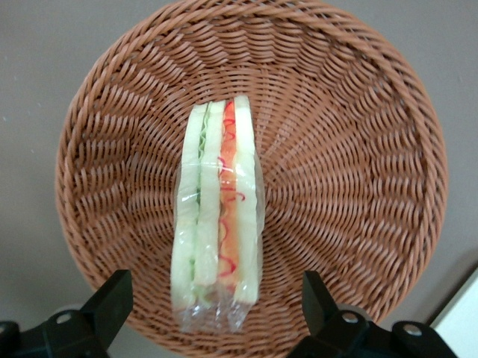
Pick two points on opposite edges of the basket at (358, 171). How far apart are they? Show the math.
True size ≈ 28.7 cm
Opposite edges: (56, 178), (447, 178)
Size in the image = 447 − 56 = 391 px
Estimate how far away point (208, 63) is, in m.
0.23
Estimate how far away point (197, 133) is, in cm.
20.2
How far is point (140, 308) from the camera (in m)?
0.25
